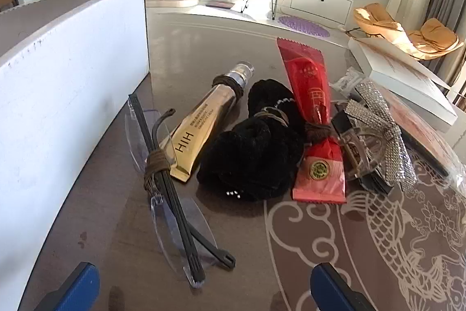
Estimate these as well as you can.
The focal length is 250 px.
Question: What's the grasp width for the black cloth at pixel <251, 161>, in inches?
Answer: 1.9

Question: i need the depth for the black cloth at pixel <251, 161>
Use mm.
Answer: 142

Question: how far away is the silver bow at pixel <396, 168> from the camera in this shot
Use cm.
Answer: 13.9

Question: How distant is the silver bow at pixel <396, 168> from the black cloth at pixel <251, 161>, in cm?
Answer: 10.9

